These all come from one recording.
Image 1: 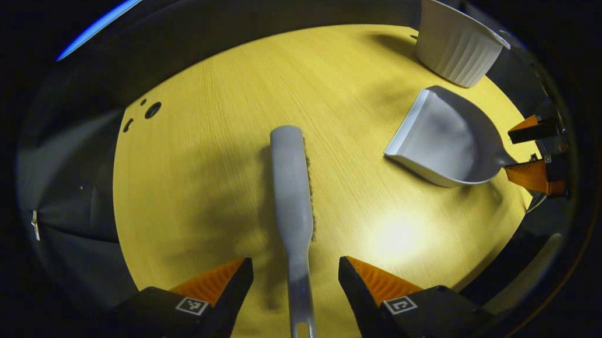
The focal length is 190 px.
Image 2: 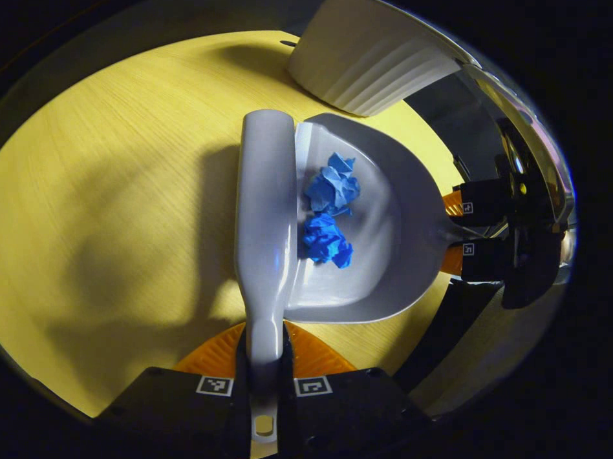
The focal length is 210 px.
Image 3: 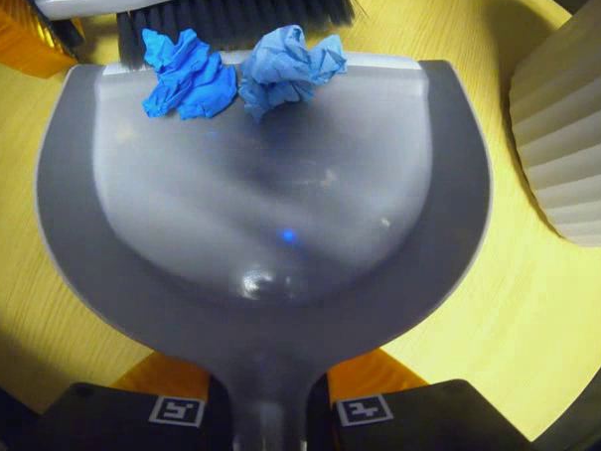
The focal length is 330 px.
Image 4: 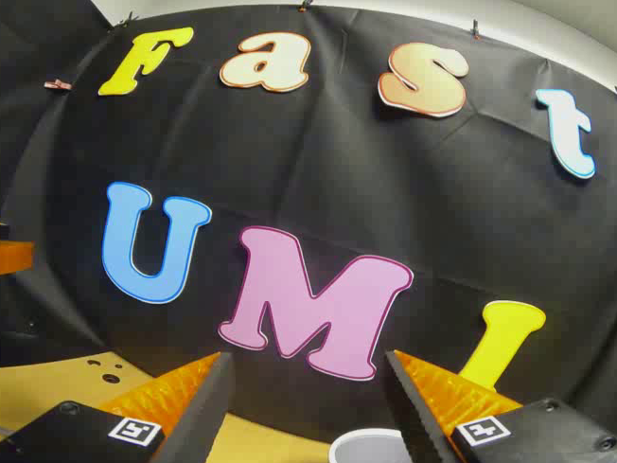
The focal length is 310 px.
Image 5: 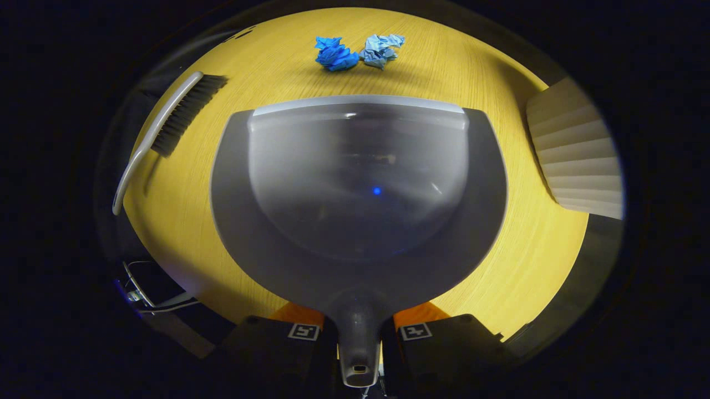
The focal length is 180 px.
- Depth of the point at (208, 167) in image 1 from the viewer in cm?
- It's about 22.4 centimetres away.
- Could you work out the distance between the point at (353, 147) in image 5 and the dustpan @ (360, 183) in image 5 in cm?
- Around 3.2 centimetres.
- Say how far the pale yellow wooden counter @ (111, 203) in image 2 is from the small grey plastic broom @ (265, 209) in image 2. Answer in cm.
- Estimated: 14.4 centimetres.
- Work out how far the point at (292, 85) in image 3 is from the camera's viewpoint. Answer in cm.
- Roughly 13.3 centimetres from the viewpoint.
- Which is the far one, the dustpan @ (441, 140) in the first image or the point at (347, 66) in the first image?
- Probably the point at (347, 66) in the first image.
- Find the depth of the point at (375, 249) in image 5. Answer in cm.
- Looks like 13.6 centimetres.
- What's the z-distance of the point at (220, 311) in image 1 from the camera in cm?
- The camera is 6.1 centimetres from the point at (220, 311) in image 1.
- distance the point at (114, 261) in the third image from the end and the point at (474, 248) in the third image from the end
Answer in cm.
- Close to 15.3 centimetres.
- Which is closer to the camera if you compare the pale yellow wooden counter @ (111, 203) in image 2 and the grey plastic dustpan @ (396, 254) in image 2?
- That would be the pale yellow wooden counter.
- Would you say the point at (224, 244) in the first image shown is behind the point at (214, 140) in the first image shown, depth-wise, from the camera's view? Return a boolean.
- false
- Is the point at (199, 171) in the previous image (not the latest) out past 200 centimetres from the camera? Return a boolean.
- false
